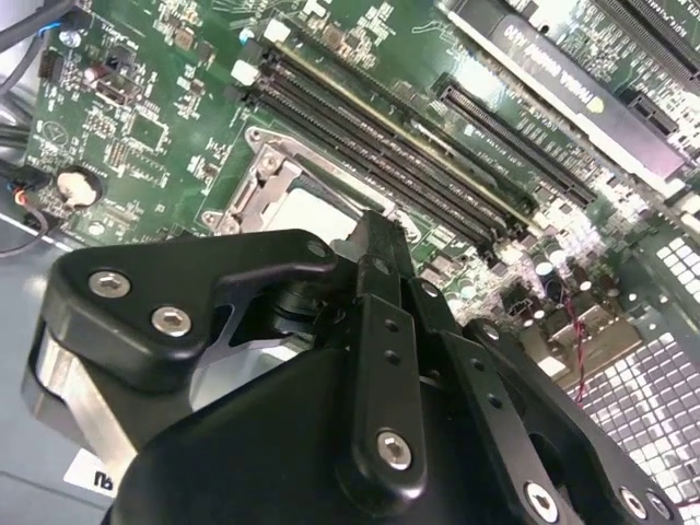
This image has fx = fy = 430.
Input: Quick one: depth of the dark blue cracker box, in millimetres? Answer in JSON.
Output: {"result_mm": null}
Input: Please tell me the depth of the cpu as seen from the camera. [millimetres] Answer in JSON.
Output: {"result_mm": 222}
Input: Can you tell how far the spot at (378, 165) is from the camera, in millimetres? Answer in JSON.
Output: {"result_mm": 211}
